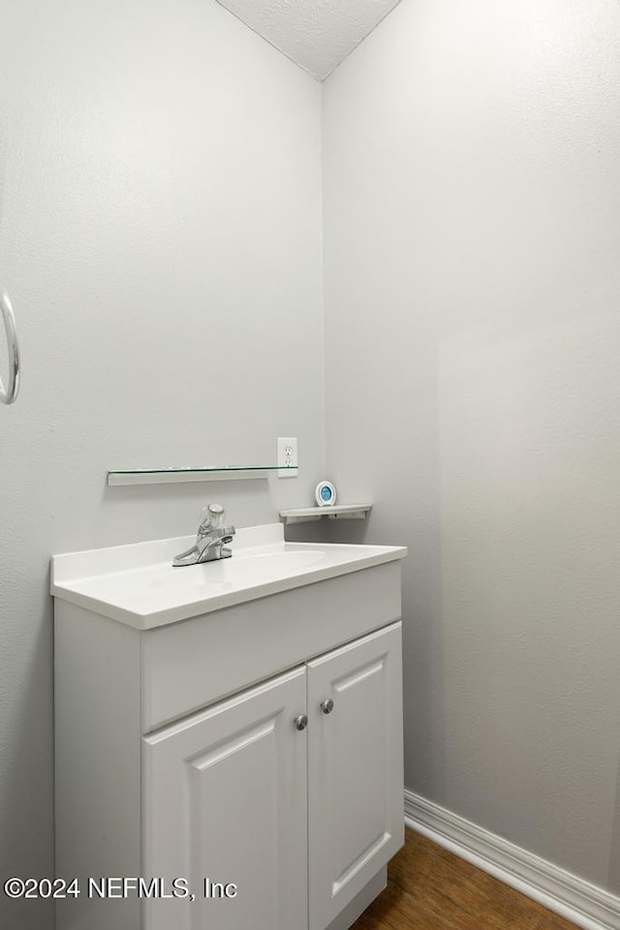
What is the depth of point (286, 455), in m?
1.680
